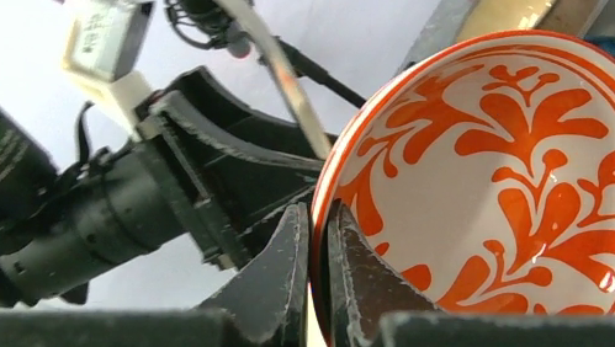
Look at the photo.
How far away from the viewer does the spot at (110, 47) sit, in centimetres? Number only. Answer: 25.4
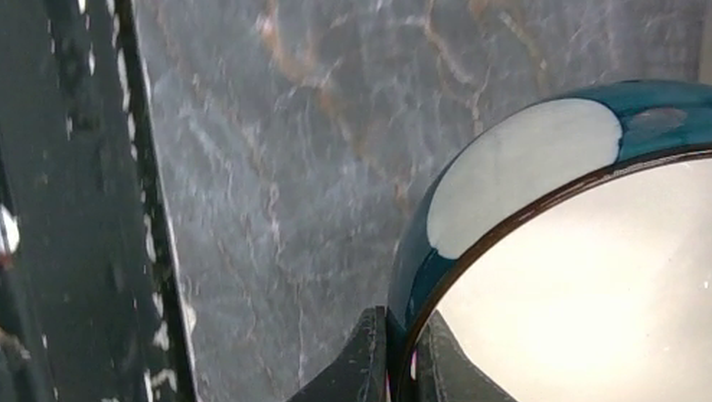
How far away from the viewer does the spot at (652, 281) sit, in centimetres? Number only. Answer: 15.8
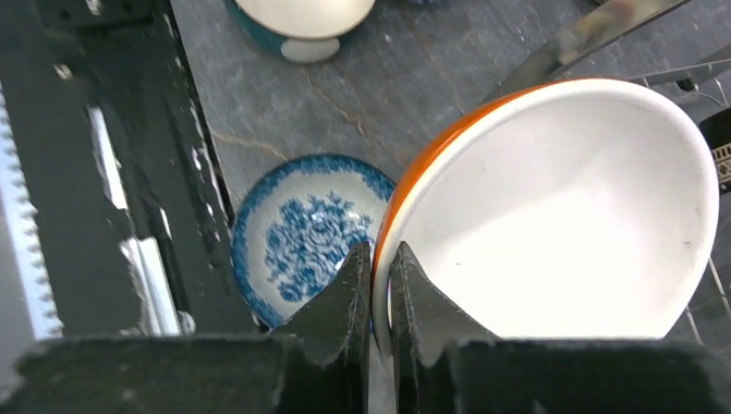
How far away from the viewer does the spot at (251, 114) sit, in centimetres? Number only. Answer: 35.6
